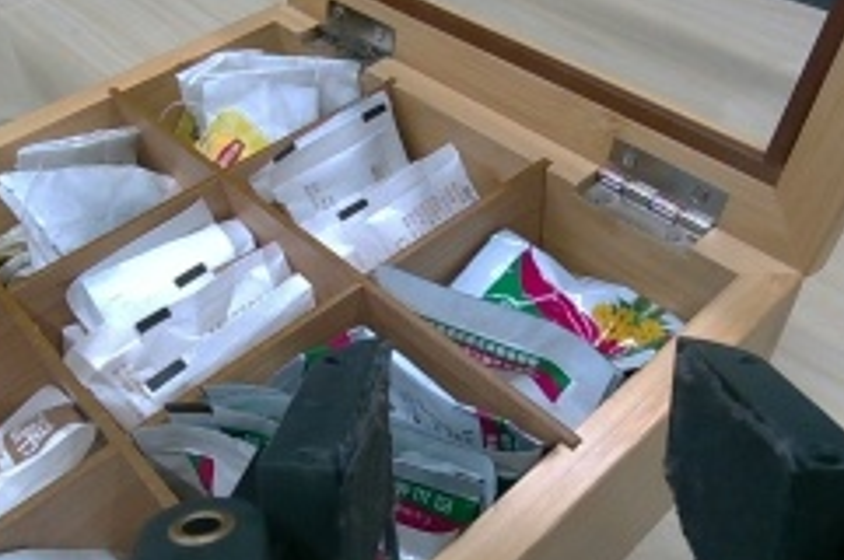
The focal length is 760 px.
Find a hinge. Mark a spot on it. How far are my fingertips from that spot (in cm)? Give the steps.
Where the fingertips would meet: at (524, 390), depth ≈ 11.2 cm
Hinge: at (642, 187), depth ≈ 21.8 cm
Forward = object depth - fingertip depth = 21.8 - 11.2 = 10.6 cm
Right of the fingertips ≈ 4.2 cm
Down from the fingertips ≈ -5.2 cm
Distance = sqrt(forward^2 + right^2 + down^2) = sqrt(10.6^2 + 4.2^2 + (-5.2)^2) = 12.5 cm
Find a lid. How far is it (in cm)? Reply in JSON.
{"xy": [782, 89], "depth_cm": 19.4}
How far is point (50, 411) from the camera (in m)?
0.21
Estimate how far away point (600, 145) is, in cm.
22.4
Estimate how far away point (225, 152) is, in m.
0.26
